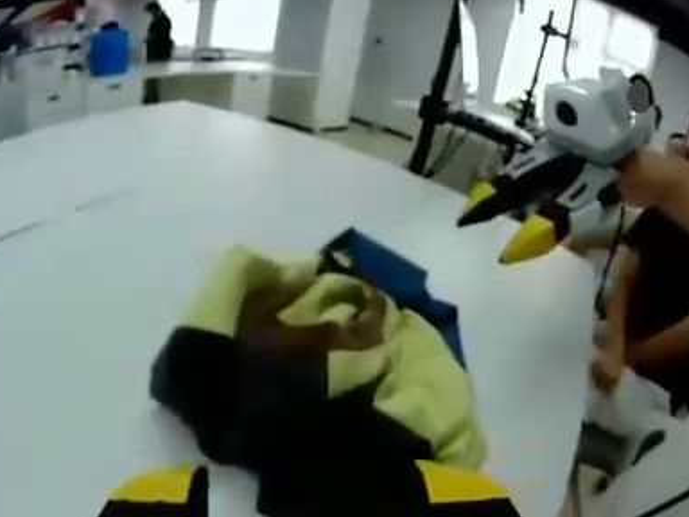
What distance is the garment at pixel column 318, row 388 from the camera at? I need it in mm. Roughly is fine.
177
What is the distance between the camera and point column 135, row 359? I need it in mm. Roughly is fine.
226
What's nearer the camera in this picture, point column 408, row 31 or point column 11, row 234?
point column 11, row 234
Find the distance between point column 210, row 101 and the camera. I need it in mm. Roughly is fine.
2837
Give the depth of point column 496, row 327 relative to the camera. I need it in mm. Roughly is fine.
350
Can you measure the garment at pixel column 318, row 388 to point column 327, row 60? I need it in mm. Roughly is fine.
4340
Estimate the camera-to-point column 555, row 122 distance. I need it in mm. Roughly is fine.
277
